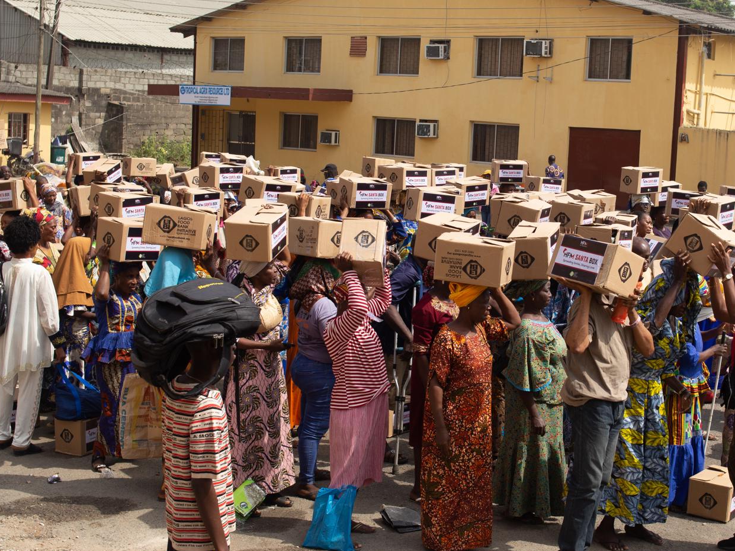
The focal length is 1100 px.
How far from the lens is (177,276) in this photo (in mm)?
7832

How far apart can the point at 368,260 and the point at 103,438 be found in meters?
2.60

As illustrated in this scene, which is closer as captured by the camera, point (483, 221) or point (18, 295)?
point (18, 295)

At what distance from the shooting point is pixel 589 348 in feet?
20.6

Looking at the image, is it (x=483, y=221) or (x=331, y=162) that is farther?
(x=331, y=162)

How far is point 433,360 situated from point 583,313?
36.0 inches

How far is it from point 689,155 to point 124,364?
20.9 meters

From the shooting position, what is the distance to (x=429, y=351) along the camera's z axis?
6.94 meters

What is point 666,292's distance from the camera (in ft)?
21.9

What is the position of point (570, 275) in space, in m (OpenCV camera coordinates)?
(1.18, 0.00, 6.35)

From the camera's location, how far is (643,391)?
6715mm

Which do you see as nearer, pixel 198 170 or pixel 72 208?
pixel 72 208

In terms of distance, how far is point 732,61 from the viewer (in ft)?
89.8

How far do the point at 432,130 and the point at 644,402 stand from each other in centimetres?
2507

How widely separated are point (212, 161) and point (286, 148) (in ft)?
69.6

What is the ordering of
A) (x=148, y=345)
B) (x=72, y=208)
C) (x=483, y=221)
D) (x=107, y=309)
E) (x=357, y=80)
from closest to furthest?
1. (x=148, y=345)
2. (x=107, y=309)
3. (x=72, y=208)
4. (x=483, y=221)
5. (x=357, y=80)

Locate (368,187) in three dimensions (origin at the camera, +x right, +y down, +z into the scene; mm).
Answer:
(13, -897, 11157)

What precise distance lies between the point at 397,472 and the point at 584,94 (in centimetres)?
2164

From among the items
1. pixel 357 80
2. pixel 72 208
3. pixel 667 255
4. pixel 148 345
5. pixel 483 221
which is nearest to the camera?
pixel 148 345

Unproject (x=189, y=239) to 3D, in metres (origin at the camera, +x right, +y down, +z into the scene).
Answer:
(-1.25, -0.25, 7.76)

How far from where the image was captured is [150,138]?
133 ft

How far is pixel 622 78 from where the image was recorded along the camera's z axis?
27561 millimetres

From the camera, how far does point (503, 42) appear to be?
3009cm
